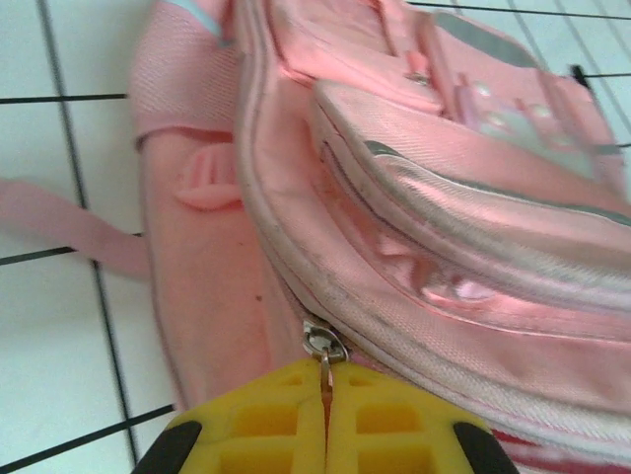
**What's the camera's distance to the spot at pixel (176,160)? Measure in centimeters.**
22cm.

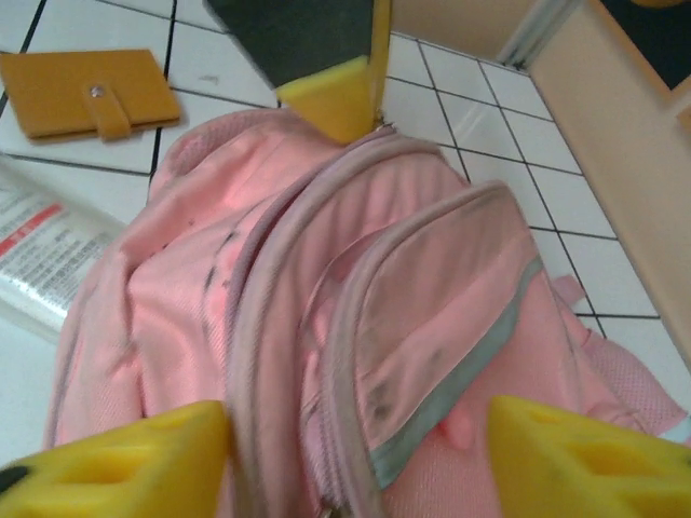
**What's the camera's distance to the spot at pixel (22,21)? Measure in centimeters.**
34cm.

